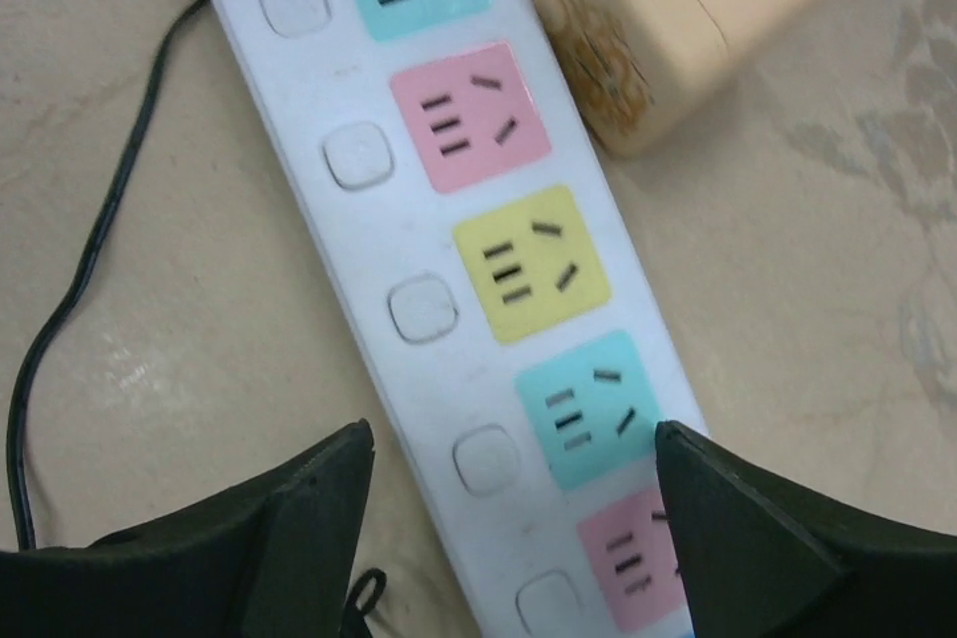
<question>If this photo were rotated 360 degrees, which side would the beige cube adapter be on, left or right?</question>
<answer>Right.</answer>
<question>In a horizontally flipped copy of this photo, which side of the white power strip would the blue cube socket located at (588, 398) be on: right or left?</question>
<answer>Left.</answer>
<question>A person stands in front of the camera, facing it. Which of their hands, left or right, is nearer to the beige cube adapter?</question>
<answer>Left.</answer>
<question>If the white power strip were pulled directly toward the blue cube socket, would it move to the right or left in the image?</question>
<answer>Right.</answer>
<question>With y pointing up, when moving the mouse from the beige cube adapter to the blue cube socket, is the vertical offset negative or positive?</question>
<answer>Negative.</answer>
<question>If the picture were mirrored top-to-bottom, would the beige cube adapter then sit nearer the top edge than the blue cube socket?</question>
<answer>No.</answer>
